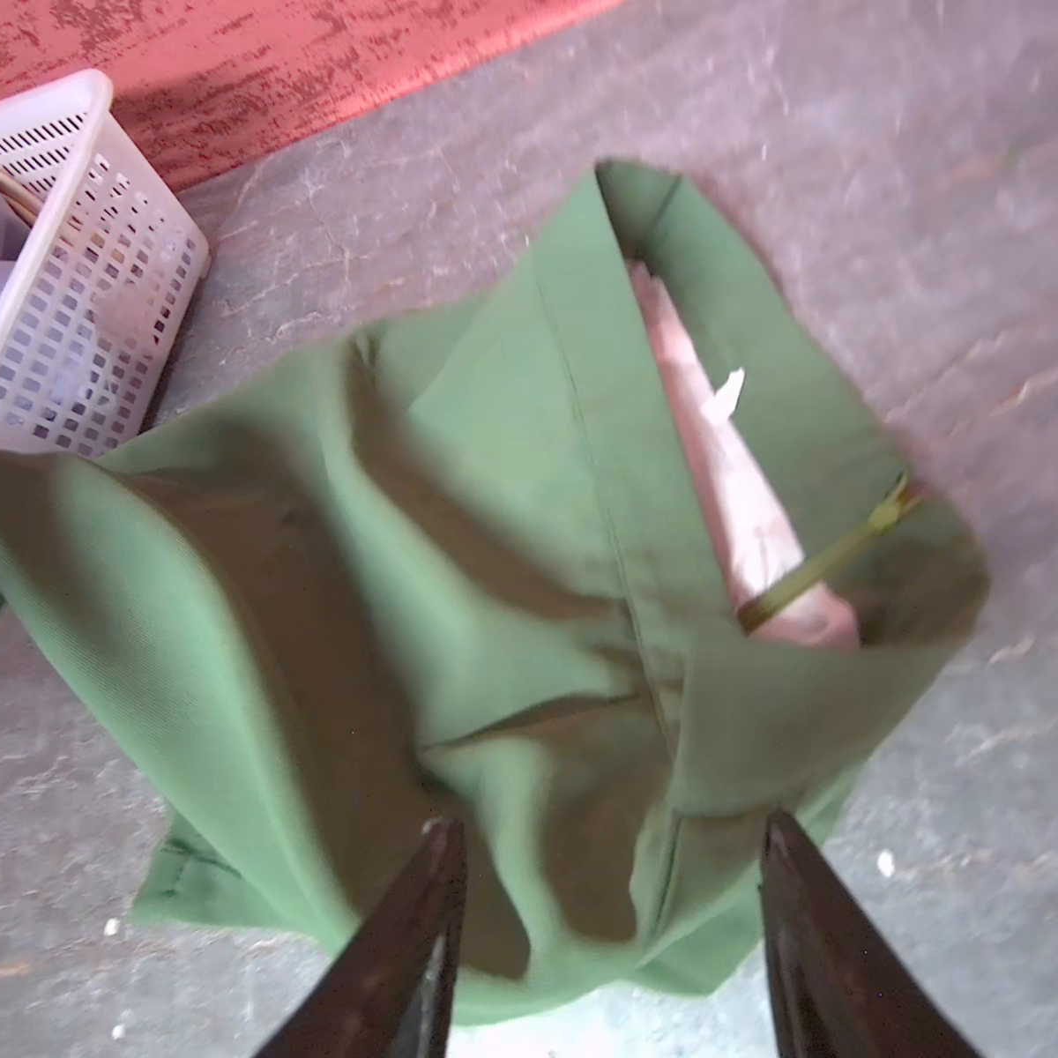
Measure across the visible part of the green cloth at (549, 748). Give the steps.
Actual span ≈ 30.2 cm
Edge pixels: (367, 327), (654, 988)
Span in the image = √((654 − 367)² + (988 − 327)²) = 721 px
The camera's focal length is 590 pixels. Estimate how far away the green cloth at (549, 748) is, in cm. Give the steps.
Depth = focal length × actual span / span in the image = 590 × 30.2 / 721 = 24.7 cm
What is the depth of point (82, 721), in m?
0.359
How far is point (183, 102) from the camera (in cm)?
46.5
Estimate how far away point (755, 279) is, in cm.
26.5
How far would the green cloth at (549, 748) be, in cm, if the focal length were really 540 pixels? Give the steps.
Depth = focal length × actual span / span in the image = 540 × 30.2 / 721 = 22.6 cm
